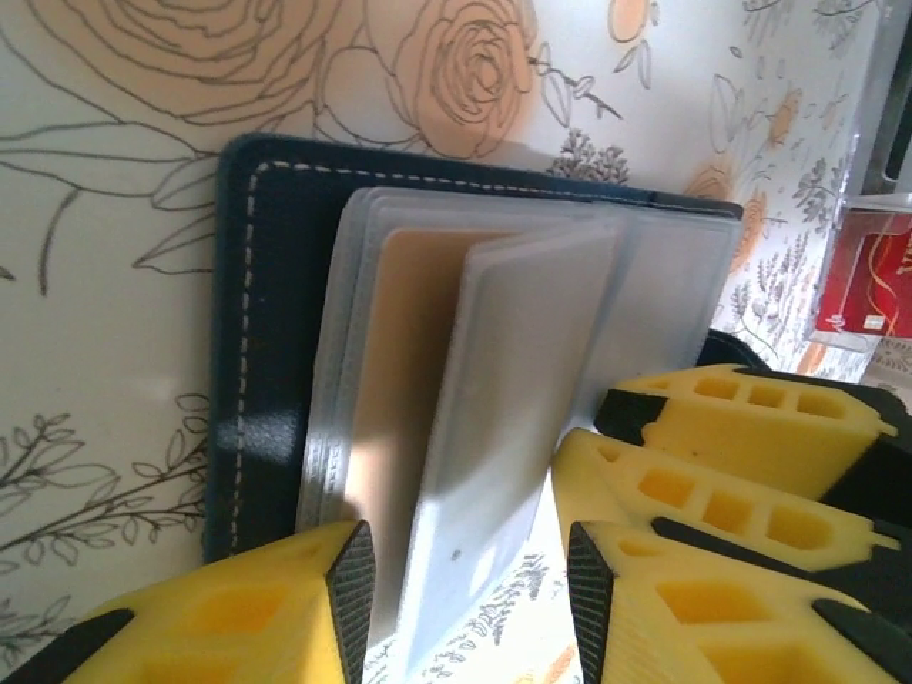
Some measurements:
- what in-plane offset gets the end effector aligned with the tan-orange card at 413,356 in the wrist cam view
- Left 9 mm, up 32 mm.
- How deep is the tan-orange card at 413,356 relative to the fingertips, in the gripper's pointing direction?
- Roughly 7 mm.
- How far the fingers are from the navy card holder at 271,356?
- Roughly 47 mm.
